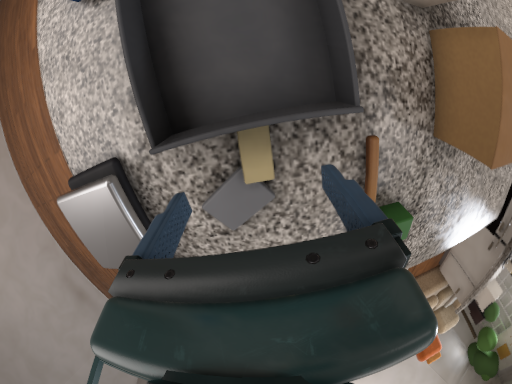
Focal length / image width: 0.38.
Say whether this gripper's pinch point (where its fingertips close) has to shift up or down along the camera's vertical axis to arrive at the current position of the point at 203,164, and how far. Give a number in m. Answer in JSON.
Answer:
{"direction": "up", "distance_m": 0.027}

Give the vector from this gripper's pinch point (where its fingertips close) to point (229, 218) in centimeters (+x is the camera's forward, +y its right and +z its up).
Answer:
(6.8, -2.8, -3.2)

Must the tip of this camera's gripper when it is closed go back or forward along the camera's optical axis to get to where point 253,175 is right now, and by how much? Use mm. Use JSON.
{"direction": "forward", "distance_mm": 34}

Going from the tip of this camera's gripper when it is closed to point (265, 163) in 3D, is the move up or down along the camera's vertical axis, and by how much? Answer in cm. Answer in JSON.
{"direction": "up", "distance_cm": 2.5}

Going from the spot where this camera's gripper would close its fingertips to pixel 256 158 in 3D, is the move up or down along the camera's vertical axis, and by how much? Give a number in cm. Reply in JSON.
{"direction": "up", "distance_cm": 2.9}

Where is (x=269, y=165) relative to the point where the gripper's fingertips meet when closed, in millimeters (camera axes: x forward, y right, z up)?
(33, 16, 23)

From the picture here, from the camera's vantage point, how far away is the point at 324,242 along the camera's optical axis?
6.1 centimetres

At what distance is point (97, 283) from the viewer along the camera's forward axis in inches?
83.49

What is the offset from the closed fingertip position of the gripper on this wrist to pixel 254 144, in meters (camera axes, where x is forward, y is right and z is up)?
(0.023, 0.001, 0.042)

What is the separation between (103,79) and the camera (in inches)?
5.54

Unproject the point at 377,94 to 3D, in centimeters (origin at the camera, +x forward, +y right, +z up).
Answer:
(15.6, 12.5, 10.1)

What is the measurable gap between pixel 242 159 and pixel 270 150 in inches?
1.09

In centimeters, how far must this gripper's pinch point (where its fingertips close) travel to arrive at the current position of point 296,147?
7.0

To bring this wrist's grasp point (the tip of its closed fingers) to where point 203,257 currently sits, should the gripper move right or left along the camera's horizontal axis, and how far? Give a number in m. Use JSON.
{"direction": "left", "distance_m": 0.017}

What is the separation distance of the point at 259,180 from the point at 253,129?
0.050 m

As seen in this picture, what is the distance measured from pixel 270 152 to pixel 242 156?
27mm

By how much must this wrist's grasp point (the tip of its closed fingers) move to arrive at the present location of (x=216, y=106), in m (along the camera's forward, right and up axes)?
(0.010, -0.033, 0.075)

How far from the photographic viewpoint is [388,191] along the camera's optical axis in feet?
0.708

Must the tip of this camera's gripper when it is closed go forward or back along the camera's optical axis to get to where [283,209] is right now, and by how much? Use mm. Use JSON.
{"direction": "forward", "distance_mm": 74}

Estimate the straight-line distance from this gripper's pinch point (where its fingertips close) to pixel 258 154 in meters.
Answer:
0.043
